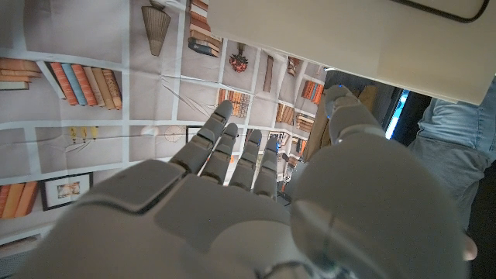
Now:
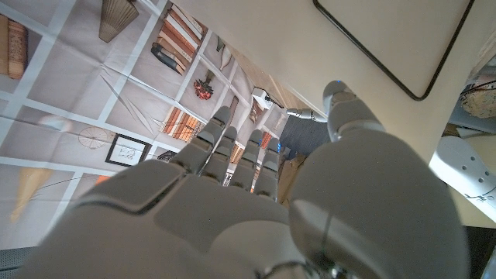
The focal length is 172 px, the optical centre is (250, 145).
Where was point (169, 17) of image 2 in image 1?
[193, 7]
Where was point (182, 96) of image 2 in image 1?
[223, 76]
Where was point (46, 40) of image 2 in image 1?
[125, 73]
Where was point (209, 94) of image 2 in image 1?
[245, 64]
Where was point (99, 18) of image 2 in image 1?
[147, 38]
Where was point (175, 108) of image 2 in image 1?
[221, 90]
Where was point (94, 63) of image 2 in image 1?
[155, 77]
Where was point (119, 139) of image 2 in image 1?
[189, 129]
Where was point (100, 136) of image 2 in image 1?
[177, 131]
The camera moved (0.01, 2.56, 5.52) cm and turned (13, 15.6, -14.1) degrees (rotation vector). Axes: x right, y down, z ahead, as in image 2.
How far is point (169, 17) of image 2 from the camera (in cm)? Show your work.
In image 1: (193, 7)
Lens distortion: small, but non-square pixels can throw off triangulation
Depth ≈ 53.7 cm
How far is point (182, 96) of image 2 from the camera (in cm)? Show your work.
In image 1: (223, 76)
Lens distortion: small, but non-square pixels can throw off triangulation
Depth ≈ 65.7 cm
